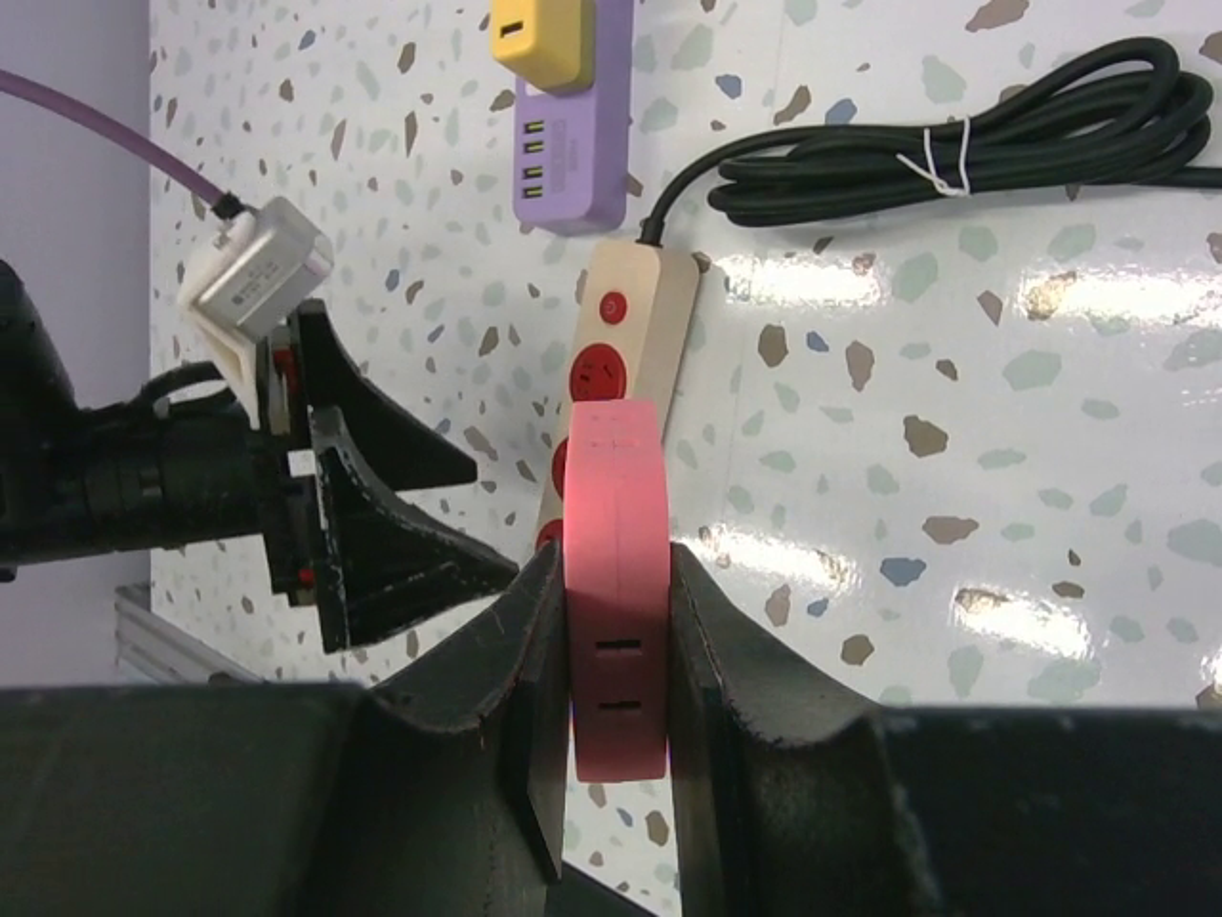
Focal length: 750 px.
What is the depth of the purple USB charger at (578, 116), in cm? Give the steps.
Real size ≈ 5.6 cm
Edge pixels: (517, 114), (629, 118)
Size in pixels = √((629 - 517)² + (118 - 114)²) = 112 px
Depth = focal length · real size / size in pixels = 750 · 5.6 / 112 = 37.5 cm
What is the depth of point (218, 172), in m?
0.593
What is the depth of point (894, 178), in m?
0.272
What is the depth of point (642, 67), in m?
0.367
